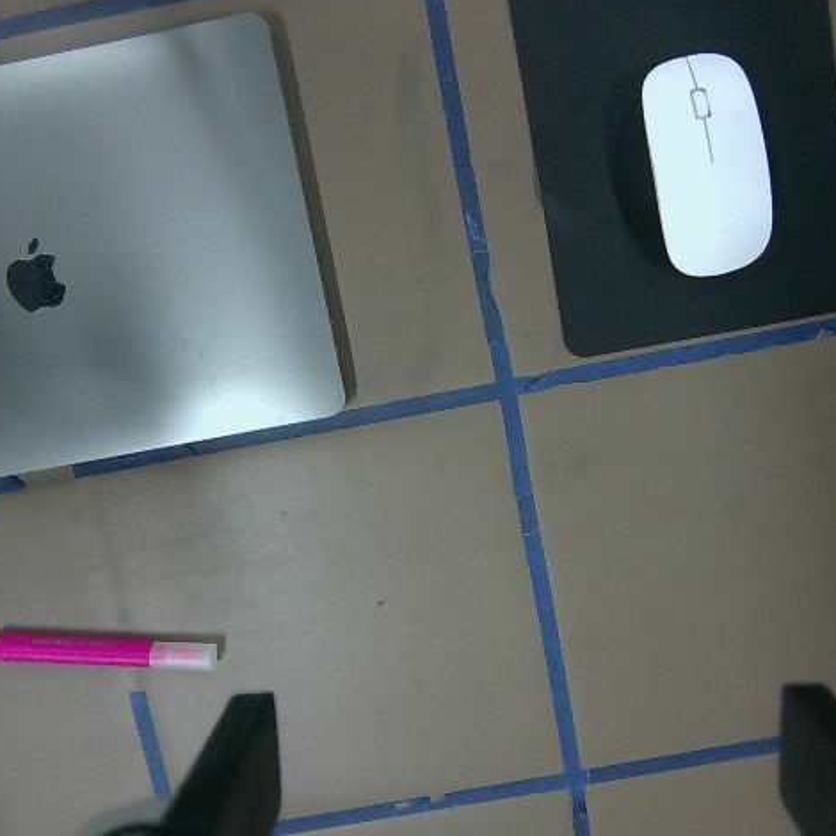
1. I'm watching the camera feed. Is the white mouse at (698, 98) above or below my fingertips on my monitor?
In the image, the white mouse at (698, 98) is above the fingertips.
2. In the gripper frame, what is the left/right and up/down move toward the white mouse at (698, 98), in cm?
It's 10.6 centimetres to the right and 18.5 centimetres up.
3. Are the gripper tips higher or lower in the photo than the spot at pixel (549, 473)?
In the photo, the gripper tips appear lower than the spot at pixel (549, 473).
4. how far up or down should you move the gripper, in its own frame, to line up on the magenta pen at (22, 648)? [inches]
For the arm to point straight at the magenta pen at (22, 648), its up/down shift in the tool frame is 4.6 inches down.
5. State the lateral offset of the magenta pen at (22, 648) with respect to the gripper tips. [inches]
Roughly 10.6 inches to the left.
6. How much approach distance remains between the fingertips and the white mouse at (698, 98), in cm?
The white mouse at (698, 98): 27.9 centimetres.
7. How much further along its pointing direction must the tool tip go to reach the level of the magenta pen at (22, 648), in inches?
Still 12.1 inches.
